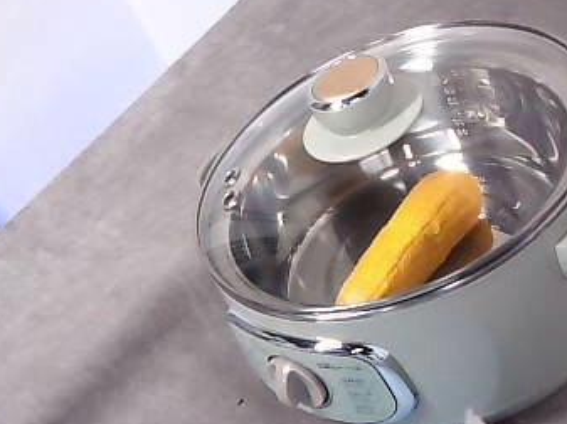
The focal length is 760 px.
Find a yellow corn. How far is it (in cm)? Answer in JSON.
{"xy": [413, 239], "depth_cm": 47.0}
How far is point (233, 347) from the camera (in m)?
0.612
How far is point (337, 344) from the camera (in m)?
0.399
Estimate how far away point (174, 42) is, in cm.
159.7
